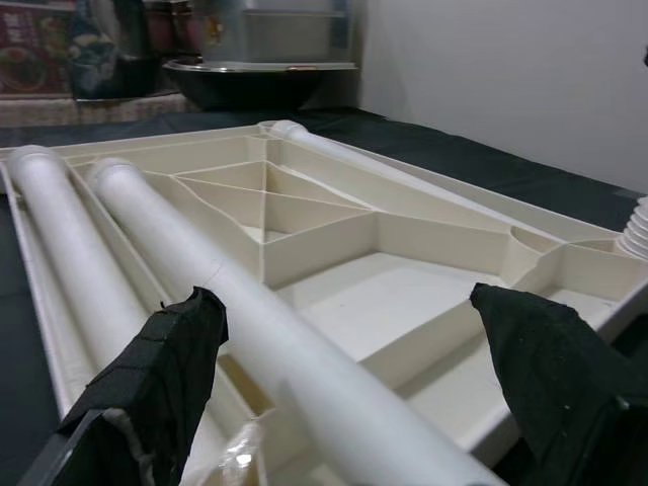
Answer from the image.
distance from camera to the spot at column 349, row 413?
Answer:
5.1 inches, roughly.
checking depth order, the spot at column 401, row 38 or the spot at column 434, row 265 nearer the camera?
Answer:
The spot at column 434, row 265 is nearer.
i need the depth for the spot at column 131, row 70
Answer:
Close to 39.5 inches.
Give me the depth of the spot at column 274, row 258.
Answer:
It's about 10.4 inches away.
